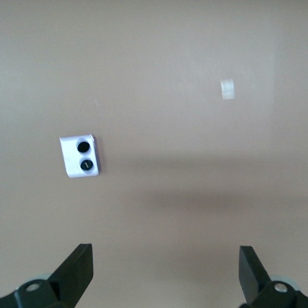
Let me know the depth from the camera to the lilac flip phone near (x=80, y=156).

Approx. 54.3 centimeters

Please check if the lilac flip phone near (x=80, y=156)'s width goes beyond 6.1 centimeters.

Yes

